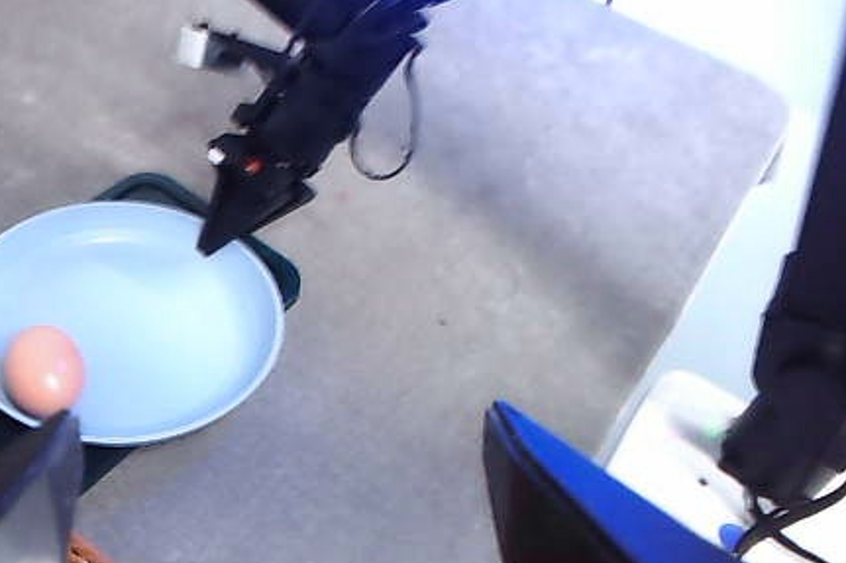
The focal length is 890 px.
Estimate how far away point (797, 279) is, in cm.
51.3
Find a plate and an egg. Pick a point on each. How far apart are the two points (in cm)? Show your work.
Plate: at (177, 328), depth ≈ 58.7 cm
Egg: at (42, 363), depth ≈ 51.9 cm
Gap across the image ≈ 7.0 cm
Depth gap = 58.7 - 51.9 = 6.8 cm
Total distance = √(gap across the image² + depth gap²) = √(7.0² + 6.8²) = 9.8 cm
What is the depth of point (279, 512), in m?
0.511
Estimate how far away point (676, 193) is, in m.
0.778
